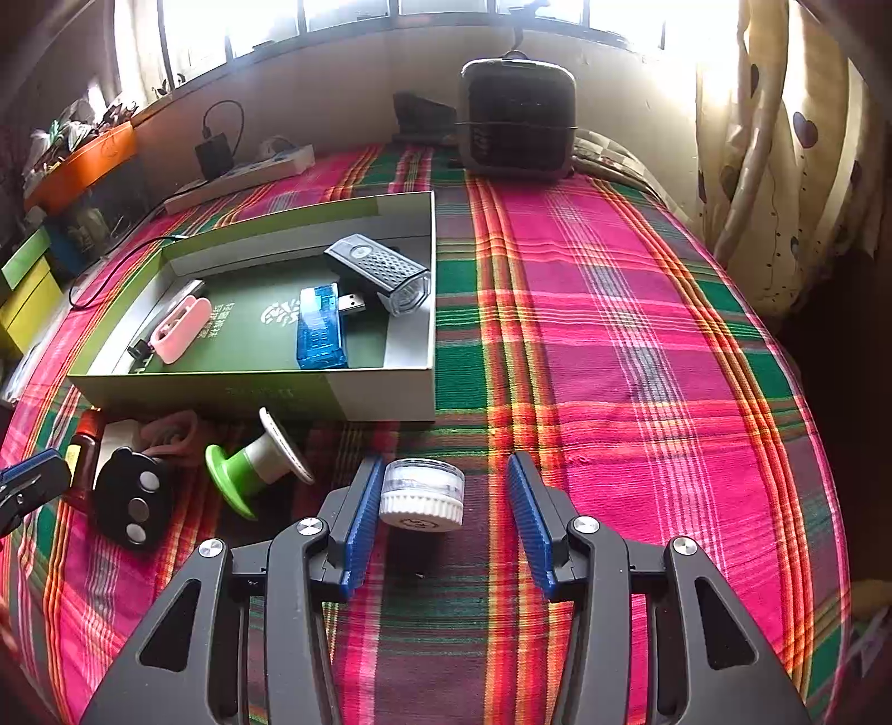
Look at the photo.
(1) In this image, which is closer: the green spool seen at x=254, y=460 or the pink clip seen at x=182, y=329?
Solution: green spool
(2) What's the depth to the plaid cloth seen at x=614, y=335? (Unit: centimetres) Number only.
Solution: 16.8
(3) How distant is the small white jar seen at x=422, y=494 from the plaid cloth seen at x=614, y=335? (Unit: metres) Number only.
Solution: 0.133
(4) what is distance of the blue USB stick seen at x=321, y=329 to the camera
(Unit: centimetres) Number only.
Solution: 15.3
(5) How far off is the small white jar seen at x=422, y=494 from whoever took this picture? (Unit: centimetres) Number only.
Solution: 9.9
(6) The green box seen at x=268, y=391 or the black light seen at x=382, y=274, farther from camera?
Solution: black light
